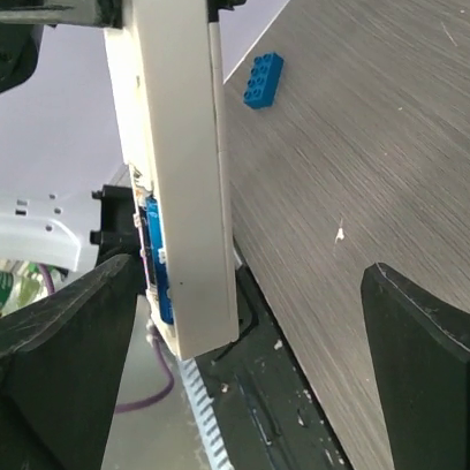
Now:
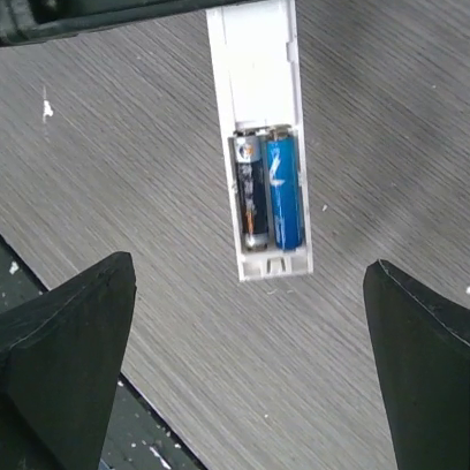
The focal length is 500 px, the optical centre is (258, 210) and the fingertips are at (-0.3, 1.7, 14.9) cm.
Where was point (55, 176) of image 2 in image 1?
[333, 282]
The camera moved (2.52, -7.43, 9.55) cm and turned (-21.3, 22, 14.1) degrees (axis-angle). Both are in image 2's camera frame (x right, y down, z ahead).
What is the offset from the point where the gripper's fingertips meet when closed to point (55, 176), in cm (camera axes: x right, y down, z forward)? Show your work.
Match in image 1: (333, 282)
Lens distortion: small
With the camera's turn undone = (333, 282) rotated by (21.3, -22, -14.1) degrees = (129, 96)
Disparity in y = 96 - 176 = -80 px
Pixels from centre = 96 - 210 = -114 px
Depth = (focal length · move down - pixels from centre · move ahead) / disparity = (500 · (-7.43) - (-114) · 9.55) / (-80) = (-3715 - (-1088.7)) / (-80) = -2626.3 / (-80) = 32.8 cm
Right of the camera = (x - centre x) · depth / focal length = (55 - 258) · 32.8 / 500 = -13.3 cm
Down from the camera = (y - centre y) · depth / focal length = (176 - 210) · 32.8 / 500 = -2.2 cm
Offset = (right, down, depth) - fingertips = (-13.3, -2.2, 32.8) - (-0.3, 1.7, 14.9) = (-13.0, -3.9, 17.9) cm
If I closed now, would that point be between the fingertips? no
